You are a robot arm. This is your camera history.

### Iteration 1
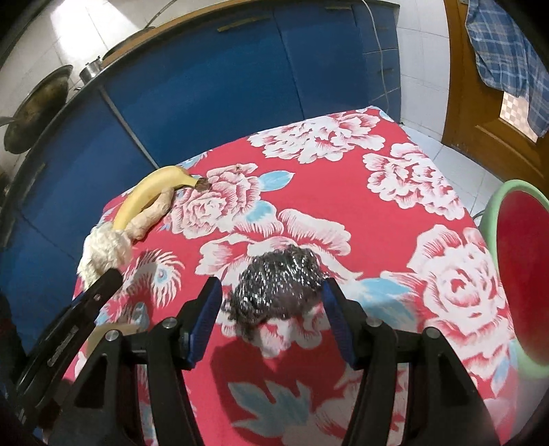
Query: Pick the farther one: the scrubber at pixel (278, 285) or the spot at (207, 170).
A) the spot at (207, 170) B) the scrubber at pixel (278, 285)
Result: A
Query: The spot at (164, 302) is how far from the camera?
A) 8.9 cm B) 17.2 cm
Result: B

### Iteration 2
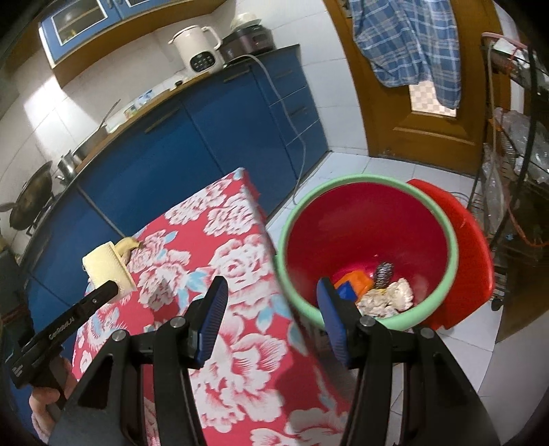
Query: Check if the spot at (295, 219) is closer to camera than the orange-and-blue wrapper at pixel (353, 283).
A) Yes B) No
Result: A
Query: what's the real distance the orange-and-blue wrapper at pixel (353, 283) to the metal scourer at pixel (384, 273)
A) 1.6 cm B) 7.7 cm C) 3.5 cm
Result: B
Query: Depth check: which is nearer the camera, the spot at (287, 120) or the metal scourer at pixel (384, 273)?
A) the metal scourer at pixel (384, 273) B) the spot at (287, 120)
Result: A
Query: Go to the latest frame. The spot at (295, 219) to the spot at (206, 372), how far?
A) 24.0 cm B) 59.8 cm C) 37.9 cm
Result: A
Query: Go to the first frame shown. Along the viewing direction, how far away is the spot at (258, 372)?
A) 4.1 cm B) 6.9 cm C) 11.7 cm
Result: C
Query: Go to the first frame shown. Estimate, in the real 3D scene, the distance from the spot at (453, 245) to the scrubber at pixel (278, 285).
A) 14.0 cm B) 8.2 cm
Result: A
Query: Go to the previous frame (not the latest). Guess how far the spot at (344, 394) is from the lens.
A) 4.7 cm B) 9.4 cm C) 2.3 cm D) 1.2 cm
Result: B
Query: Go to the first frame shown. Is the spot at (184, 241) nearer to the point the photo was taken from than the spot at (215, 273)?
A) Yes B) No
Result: B
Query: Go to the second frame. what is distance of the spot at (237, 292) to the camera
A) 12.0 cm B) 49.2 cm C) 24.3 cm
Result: C
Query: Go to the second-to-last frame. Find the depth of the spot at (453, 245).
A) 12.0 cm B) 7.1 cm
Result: A
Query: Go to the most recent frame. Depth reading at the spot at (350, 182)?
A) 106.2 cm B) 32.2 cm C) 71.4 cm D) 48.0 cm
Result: B
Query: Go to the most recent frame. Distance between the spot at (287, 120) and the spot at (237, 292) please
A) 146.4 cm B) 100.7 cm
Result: B
